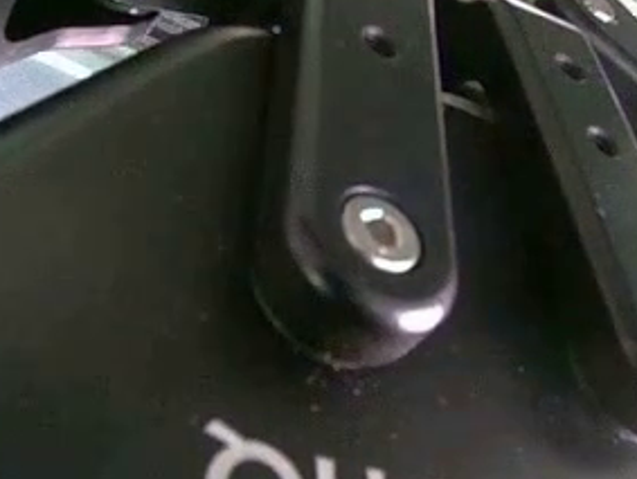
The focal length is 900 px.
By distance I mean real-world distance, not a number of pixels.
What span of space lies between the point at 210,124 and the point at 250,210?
10 mm

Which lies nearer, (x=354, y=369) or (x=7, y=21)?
(x=354, y=369)

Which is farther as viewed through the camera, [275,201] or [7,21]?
[7,21]

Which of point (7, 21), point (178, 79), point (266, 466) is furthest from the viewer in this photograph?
point (7, 21)

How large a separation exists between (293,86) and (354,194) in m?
0.01

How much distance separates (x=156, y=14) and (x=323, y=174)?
55mm

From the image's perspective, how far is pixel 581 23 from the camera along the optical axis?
0.13 meters

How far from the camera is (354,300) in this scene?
6.8cm

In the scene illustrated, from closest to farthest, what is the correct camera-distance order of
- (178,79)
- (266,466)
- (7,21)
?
(266,466)
(178,79)
(7,21)

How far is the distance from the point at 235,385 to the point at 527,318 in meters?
0.03

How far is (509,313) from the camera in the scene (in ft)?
0.27

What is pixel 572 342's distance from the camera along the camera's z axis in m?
0.08

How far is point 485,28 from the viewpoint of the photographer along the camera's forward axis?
110 mm

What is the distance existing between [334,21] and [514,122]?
2.5 cm

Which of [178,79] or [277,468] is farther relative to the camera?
[178,79]

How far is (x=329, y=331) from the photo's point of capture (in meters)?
0.07

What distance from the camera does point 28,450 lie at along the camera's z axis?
57 millimetres

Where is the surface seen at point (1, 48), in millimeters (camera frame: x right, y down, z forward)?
(-38, -23, 105)

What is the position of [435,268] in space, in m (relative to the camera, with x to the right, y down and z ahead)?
(0.010, 0.002, 0.073)

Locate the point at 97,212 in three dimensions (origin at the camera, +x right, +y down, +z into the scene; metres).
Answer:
(-0.018, -0.002, 0.071)

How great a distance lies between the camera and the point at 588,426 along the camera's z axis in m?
0.08

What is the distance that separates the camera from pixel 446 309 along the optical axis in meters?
0.07
